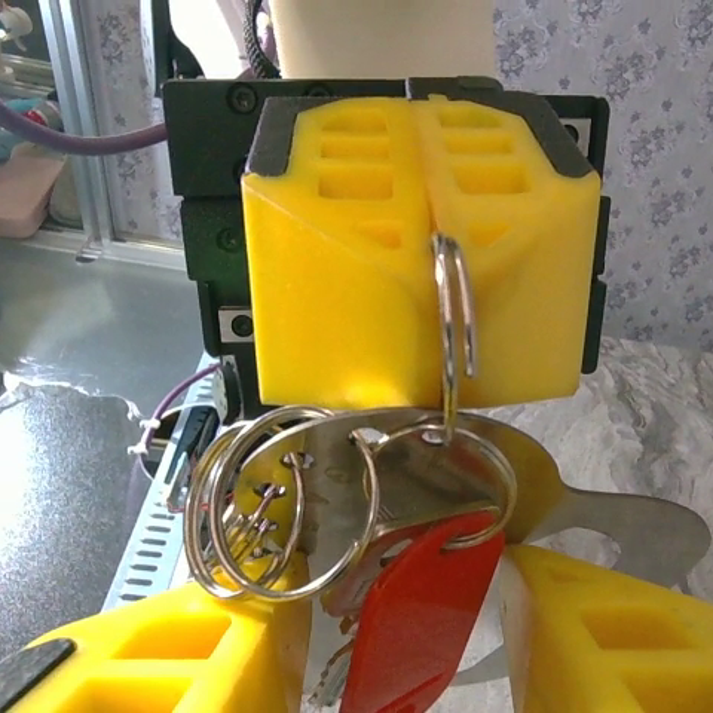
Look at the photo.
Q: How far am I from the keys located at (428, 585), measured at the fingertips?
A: 0.008 m
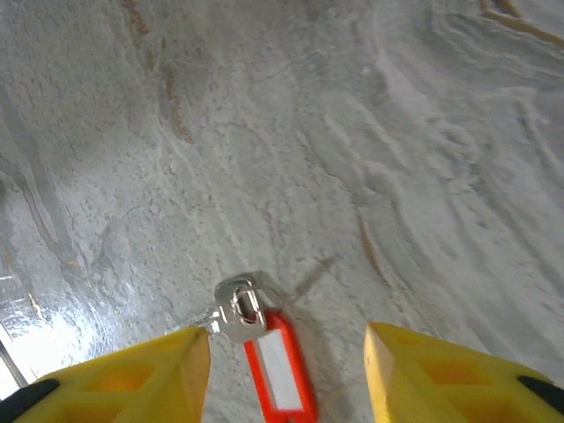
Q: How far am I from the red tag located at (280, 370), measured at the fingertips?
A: 0.044 m
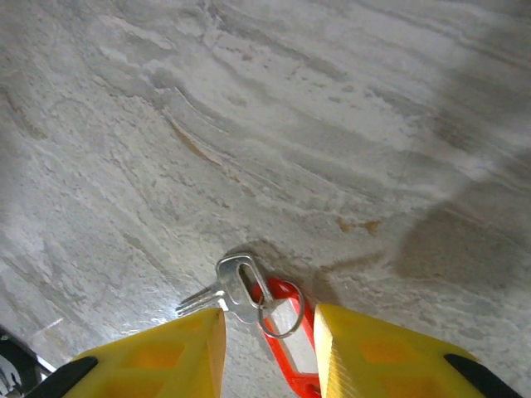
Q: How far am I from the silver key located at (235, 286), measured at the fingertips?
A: 0.028 m
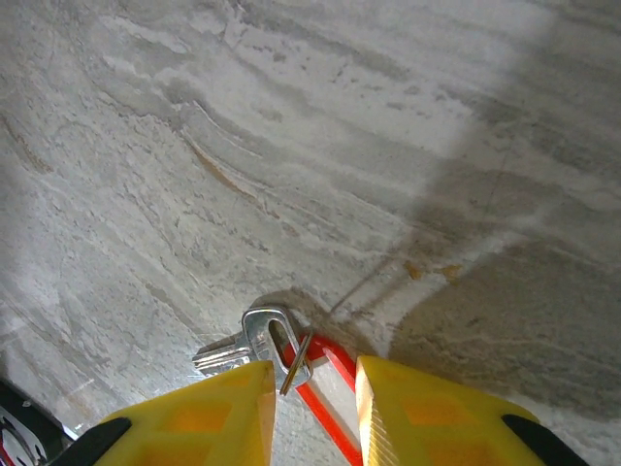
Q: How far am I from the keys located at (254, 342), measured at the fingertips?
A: 0.027 m
